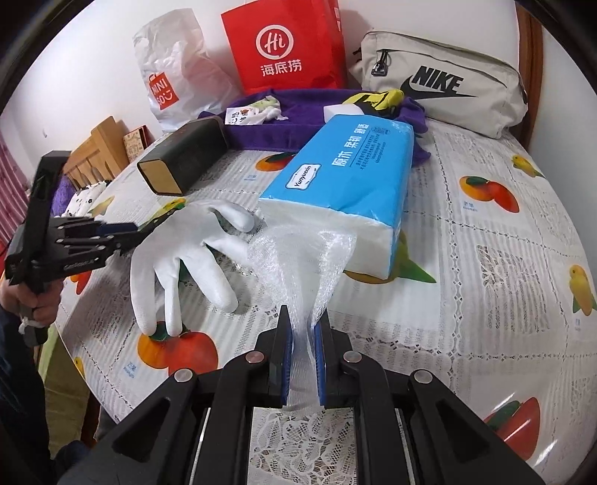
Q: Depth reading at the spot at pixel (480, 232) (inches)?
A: It's about 6.4 in away.
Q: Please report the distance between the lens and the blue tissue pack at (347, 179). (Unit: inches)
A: 5.3 in or so.
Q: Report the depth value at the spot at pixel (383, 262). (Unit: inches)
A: Somewhere near 5.5 in.
